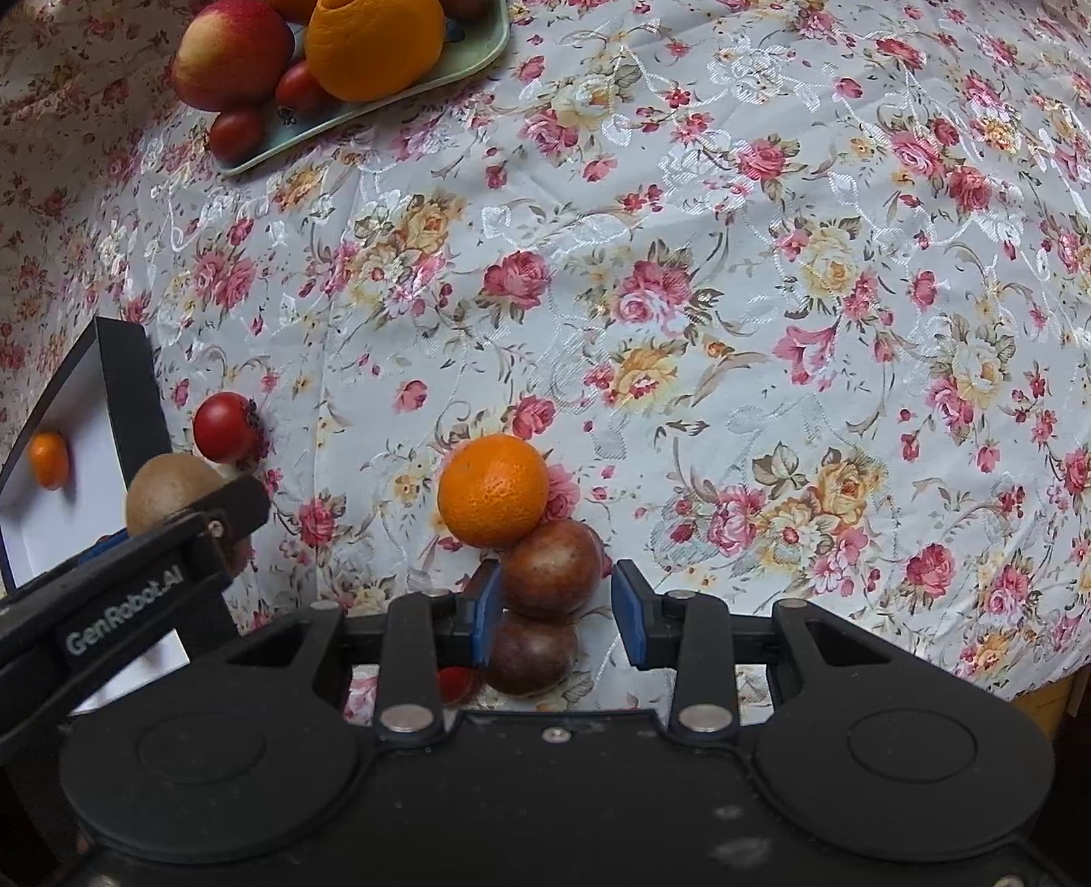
[request] Let me know whether the mandarin near (494, 484) exceeds 80 mm in width. (yes/no)
[reply] No.
[request] For this image, determine the depth of the pale green plate.
[reply] Looks like 191 mm.
[request] Please report the distance between the lens and the mandarin near (494, 484).
[reply] About 162 mm from the camera.
